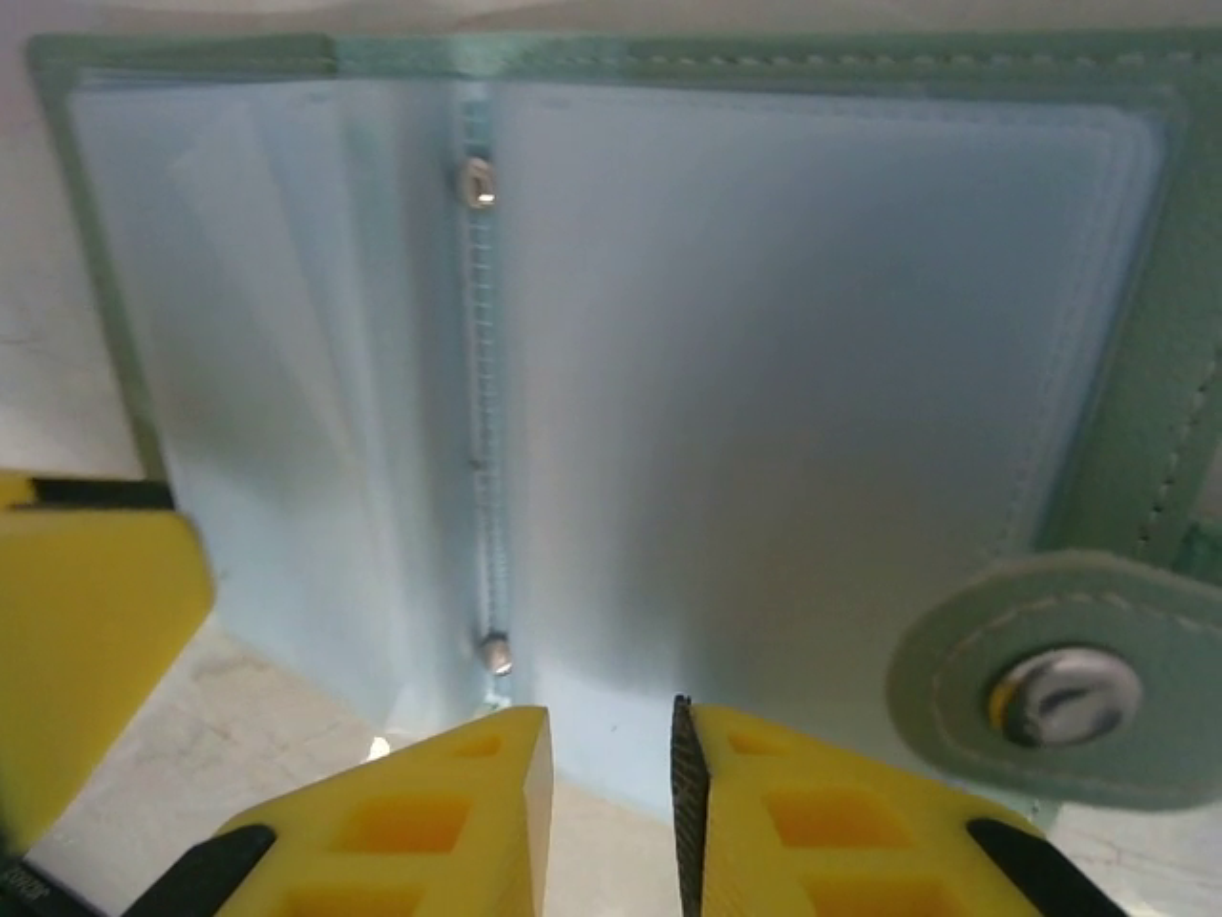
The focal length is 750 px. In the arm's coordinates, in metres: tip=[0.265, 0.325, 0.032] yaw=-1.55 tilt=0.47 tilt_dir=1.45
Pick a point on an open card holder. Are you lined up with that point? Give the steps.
Open card holder: at (802, 344)
Spot straight below the gripper: (657, 679)
Error right in the image ≈ 0.016 m
Error up in the image ≈ 0.050 m
Image right, in the arm's axes = (cos(yaw), sin(yaw)) = (cos(-1.55), sin(-1.55)) = (0.021, -1.000)
Image up, in the arm's axes = (-sin(yaw), cos(yaw)) = (1.000, 0.021)
Move = error right · image right + error up · image up = 0.016 · (0.021, -1.000) + 0.050 · (1.000, 0.021) = (0.050, -0.015) m
New position = tip + move = (0.265, 0.325) + (0.050, -0.015) = (0.315, 0.310) m
Length of the move = √(0.050² + (-0.015)²) = 0.052 m
Lined up (within 0.02 m)? 0.052 ≥ 0.02, so no
